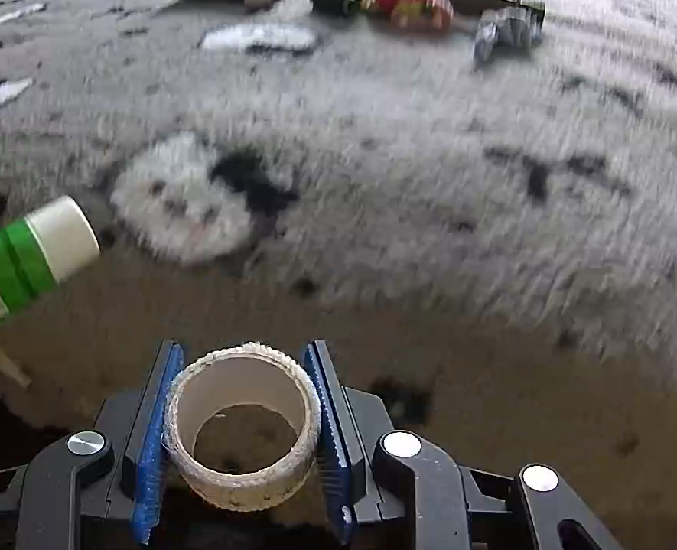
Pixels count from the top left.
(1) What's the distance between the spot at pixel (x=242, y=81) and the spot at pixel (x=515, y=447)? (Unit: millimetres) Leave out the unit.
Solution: 261
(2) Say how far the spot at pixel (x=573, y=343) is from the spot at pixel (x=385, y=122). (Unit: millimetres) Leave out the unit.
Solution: 147
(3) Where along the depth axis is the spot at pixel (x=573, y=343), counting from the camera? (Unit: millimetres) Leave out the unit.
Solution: 169
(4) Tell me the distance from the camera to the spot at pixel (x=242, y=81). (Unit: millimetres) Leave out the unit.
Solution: 283
